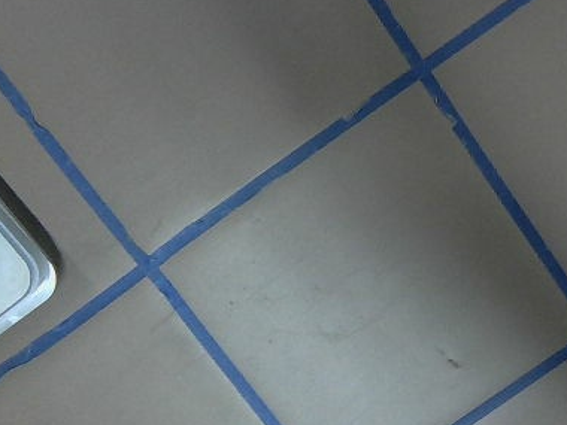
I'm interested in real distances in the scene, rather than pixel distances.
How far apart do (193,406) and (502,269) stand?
9.87 inches

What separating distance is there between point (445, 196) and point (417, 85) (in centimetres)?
8.1

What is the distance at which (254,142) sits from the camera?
493 millimetres

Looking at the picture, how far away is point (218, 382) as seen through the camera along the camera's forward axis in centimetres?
51.3

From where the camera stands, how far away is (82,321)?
0.51 meters

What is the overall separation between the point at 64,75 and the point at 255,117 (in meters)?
0.13

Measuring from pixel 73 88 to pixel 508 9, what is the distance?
30.6 centimetres

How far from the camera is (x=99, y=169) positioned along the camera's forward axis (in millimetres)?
498

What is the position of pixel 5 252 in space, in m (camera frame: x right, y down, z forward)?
(-0.182, 0.027, 0.467)

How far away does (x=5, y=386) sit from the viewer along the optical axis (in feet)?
1.69

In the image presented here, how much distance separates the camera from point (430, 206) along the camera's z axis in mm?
496

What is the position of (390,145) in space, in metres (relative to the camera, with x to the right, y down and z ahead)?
(0.076, -0.048, 0.492)

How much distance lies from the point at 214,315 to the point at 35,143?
0.17 m

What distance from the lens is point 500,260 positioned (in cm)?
49.9

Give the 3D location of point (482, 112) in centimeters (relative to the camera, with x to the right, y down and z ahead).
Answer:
(14.2, -7.1, 48.8)

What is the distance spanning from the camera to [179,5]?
484 mm

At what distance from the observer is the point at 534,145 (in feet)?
1.61

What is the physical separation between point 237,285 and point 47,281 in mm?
129
